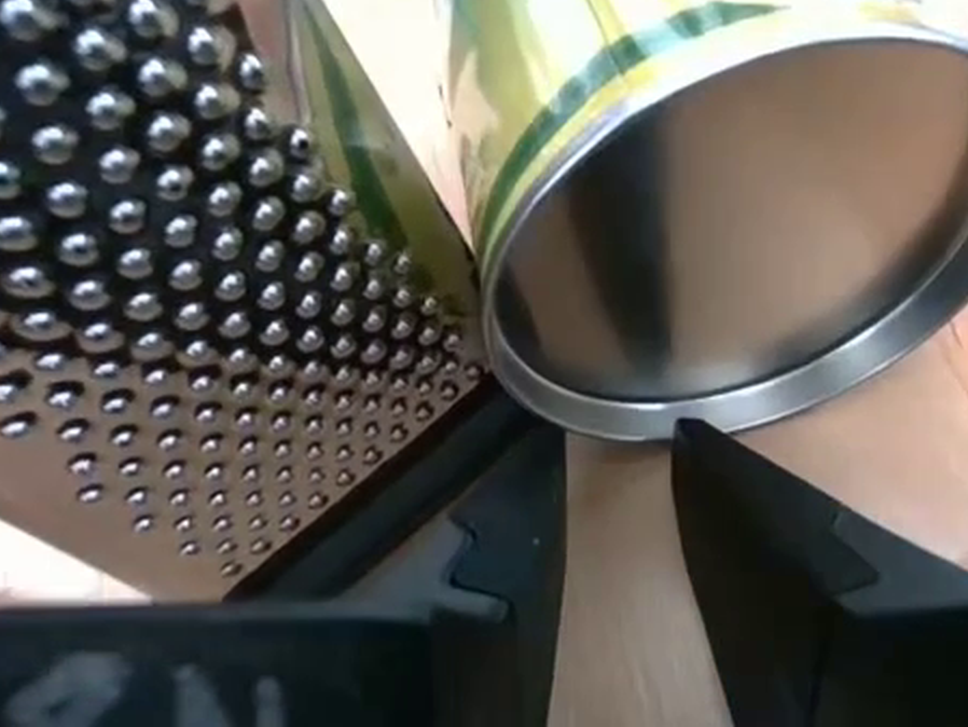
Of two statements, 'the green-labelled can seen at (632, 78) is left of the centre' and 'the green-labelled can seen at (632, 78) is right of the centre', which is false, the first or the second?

the first

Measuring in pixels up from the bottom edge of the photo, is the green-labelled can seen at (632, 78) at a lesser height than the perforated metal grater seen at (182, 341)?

no

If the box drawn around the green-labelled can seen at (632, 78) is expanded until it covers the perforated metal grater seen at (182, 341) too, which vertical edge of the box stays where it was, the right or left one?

right

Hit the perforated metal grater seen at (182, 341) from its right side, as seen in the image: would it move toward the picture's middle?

no

